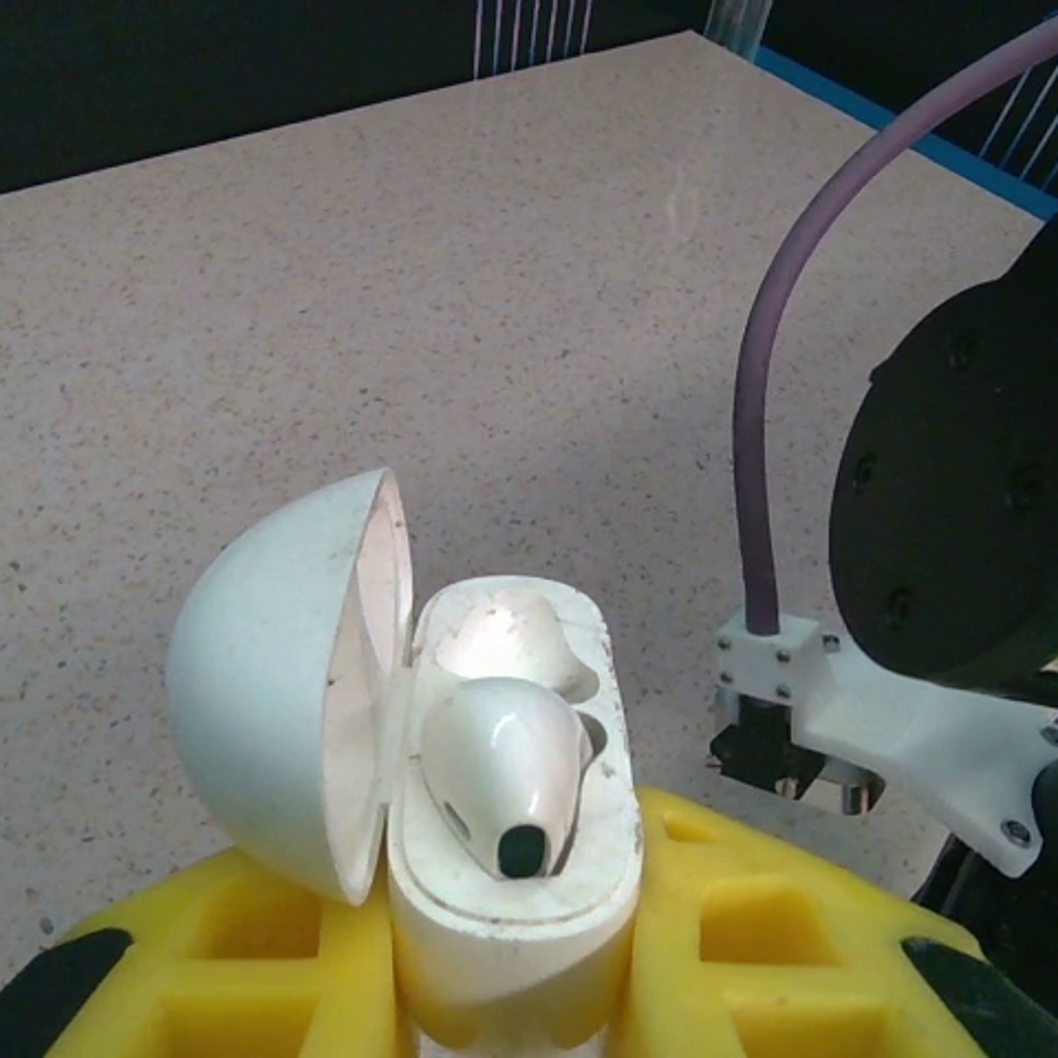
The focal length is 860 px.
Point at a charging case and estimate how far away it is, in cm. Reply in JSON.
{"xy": [307, 682], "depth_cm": 6.5}
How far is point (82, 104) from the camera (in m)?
0.50
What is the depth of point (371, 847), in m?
0.07
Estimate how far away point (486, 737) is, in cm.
6.8
